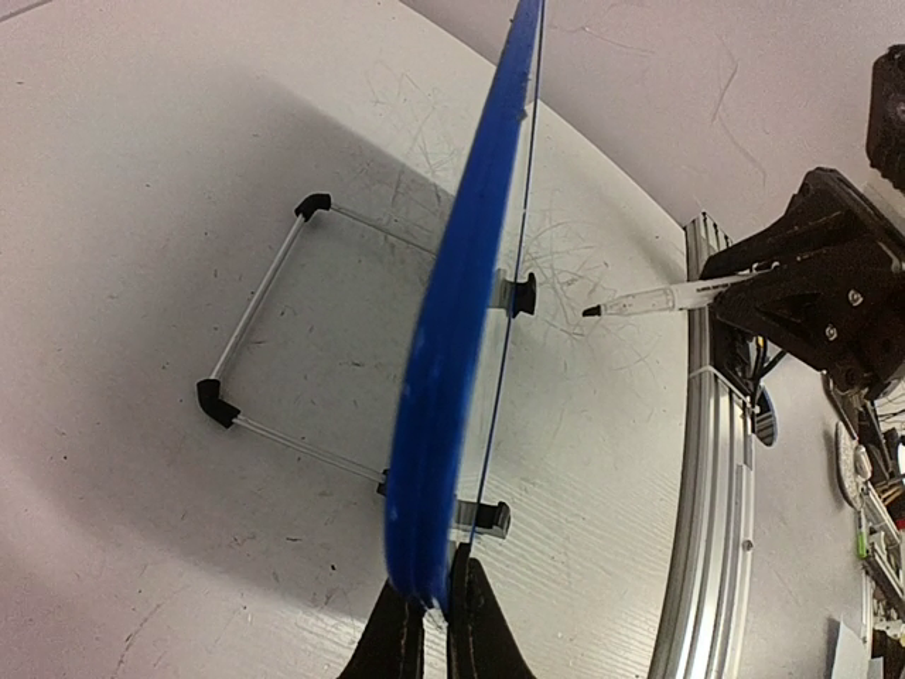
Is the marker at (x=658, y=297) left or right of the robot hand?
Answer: Right
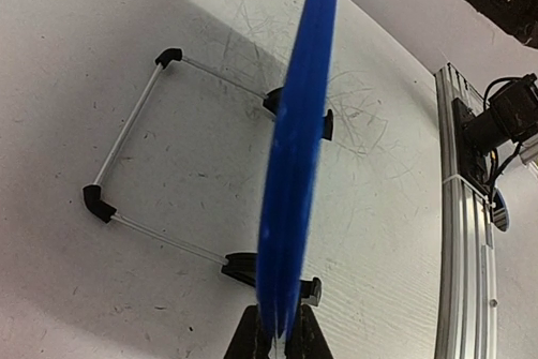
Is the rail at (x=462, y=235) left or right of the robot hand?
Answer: Right
